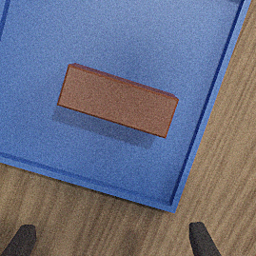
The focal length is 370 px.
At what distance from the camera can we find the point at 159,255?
28.9 centimetres

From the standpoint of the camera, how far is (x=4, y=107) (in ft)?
0.860

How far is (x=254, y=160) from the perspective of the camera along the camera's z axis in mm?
274

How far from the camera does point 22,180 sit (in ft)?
0.906

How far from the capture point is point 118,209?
281 mm

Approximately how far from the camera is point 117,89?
0.226m

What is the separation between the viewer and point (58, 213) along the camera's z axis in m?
0.282

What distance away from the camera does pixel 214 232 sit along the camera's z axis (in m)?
0.286

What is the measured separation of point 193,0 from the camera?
0.813 ft
